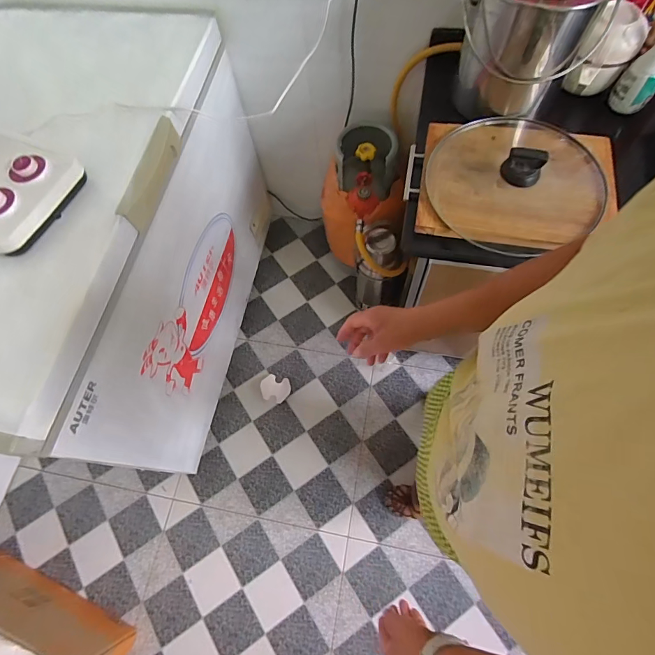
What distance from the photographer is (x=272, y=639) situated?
1165 mm

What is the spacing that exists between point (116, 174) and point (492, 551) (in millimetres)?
918

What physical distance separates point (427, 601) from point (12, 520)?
1.380 metres

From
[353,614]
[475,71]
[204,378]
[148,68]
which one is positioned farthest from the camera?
[204,378]

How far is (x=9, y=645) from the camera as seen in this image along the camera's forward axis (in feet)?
2.995

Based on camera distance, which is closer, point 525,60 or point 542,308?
point 542,308

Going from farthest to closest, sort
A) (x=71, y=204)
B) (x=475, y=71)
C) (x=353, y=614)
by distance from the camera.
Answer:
(x=353, y=614), (x=475, y=71), (x=71, y=204)

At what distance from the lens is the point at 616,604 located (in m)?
0.199

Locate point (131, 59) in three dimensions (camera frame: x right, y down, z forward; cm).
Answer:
(-50.6, -69.4, 101.6)

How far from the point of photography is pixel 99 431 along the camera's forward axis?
78.9cm

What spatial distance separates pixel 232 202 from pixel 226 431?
2.645 feet

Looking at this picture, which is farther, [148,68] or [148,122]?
[148,68]

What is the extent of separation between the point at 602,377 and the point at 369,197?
0.975 meters

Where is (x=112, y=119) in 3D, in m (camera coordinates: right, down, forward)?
(-0.474, -0.458, 0.865)

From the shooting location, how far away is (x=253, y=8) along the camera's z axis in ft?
3.257

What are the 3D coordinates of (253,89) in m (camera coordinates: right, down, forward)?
(-0.224, -0.727, 1.199)

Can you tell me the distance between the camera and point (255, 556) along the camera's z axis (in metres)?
1.247

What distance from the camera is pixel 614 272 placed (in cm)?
25.3

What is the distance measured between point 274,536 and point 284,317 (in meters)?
0.777

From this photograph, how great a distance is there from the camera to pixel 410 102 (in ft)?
3.675

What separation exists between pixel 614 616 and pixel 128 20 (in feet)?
4.541

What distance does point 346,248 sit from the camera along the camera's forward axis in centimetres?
142.0

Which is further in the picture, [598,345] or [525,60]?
[525,60]
